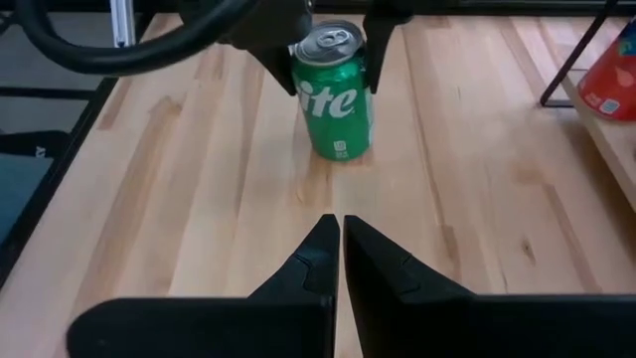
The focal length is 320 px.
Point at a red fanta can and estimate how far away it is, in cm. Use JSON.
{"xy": [608, 83], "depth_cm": 28.1}
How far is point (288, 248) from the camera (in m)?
0.28
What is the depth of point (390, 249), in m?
0.08
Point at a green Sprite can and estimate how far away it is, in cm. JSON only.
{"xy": [328, 70], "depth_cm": 23.7}
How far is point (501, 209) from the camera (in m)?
0.30
